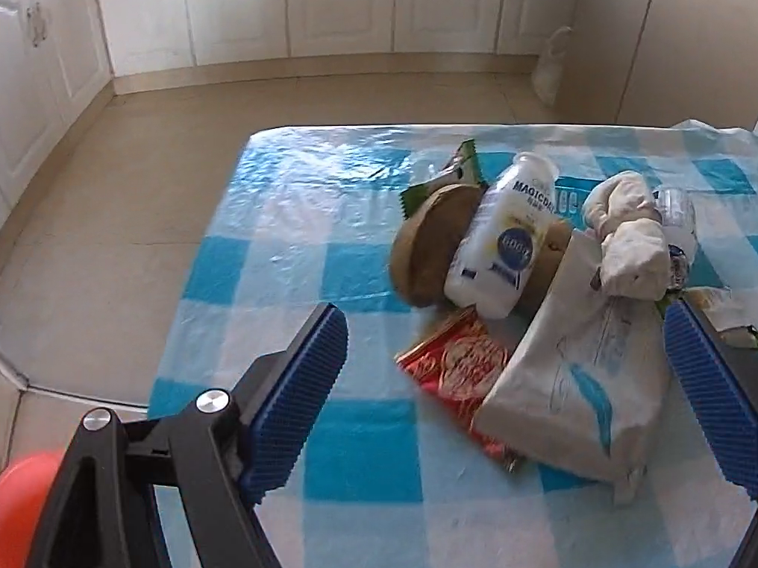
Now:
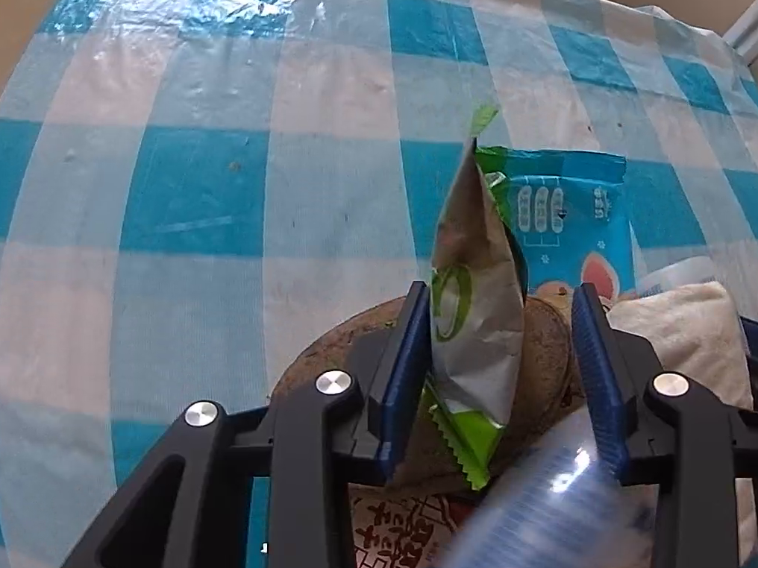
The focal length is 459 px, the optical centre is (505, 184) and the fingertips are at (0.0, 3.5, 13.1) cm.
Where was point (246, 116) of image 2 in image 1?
[393, 236]
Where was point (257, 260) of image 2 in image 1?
[408, 314]
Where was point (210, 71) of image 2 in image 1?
[365, 211]
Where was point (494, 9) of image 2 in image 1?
[554, 152]
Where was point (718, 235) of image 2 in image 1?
[739, 286]
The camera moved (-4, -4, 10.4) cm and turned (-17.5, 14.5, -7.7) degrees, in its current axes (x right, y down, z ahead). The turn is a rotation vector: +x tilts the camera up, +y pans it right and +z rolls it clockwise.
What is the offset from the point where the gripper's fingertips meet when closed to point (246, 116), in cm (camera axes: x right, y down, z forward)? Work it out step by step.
Same point in image 1: (393, 236)
Lens distortion: too large to triangulate
Depth by eye ≈ 16.8 cm
Right of the camera ≈ -10.8 cm
Down from the camera ≈ -2.8 cm
Offset = (right, down, depth) - fingertips = (-10.8, -2.8, 16.8) - (0.0, 3.5, 13.1) = (-10.8, -6.3, 3.7) cm
Is that point where the fingertips would close? no
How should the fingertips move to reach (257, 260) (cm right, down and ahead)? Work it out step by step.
Same point in image 1: (408, 314)
Lens distortion: significant, but it mostly cancels in the depth
With the camera's turn undone = (408, 314) rotated by (17.5, -14.5, 7.7) degrees = (274, 152)
Parallax in y = 152 - 260 = -108 px
Pixels from centre = 152 - 184 = -32 px
Depth = (focal length × move down - pixels from centre × move ahead) / parallax = (459 × (-4) - (-32) × 10.4) / (-108) = (-1836 - (-332.8)) / (-108) = -1503.2 / (-108) = 13.9 cm
Right of the camera ≈ -8.4 cm
Down from the camera ≈ 2.6 cm
Offset = (right, down, depth) - fingertips = (-8.4, 2.6, 13.9) - (0.0, 3.5, 13.1) = (-8.4, -0.9, 0.8) cm
Is that point where the fingertips would close? no
